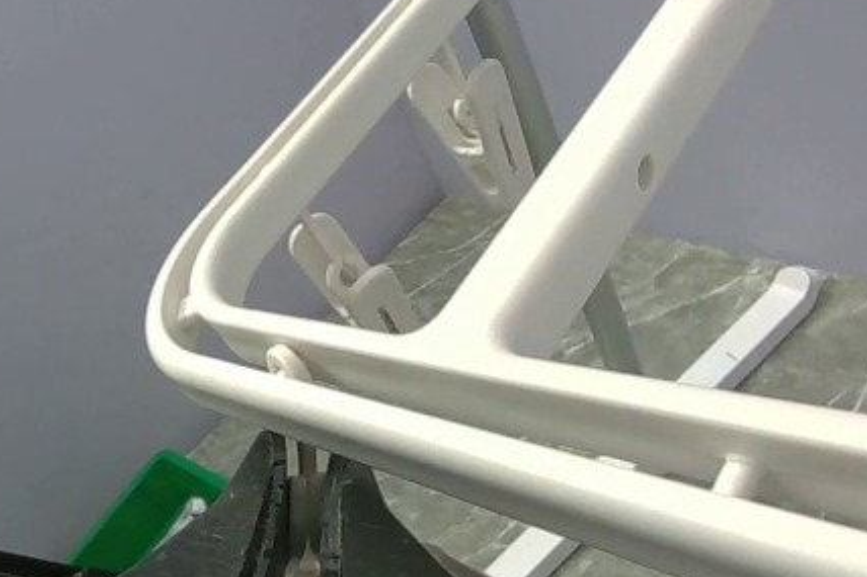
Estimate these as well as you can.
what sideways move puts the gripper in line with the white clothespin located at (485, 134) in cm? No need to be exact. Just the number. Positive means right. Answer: 4
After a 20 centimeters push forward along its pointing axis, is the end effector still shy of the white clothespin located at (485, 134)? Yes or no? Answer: No.
